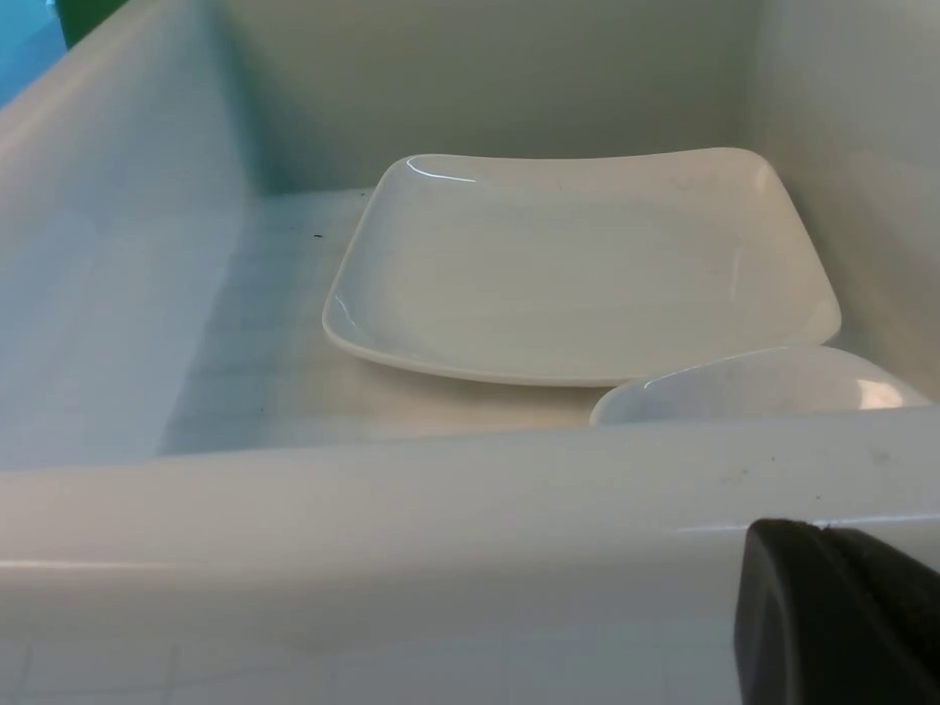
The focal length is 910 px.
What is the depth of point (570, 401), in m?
0.401
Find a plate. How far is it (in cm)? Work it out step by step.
Pixel: (601, 270)
Opposite edges: (337, 274), (819, 263)
Size in the image = sqrt((819 - 337)^2 + (274 - 263)^2) = 482 px
Physical size: about 25.1 cm
Depth = focal length * physical size / size in the image = 910 * 25.1 / 482 = 47.4 cm
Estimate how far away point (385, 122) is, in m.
0.585
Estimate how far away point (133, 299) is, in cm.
39.6
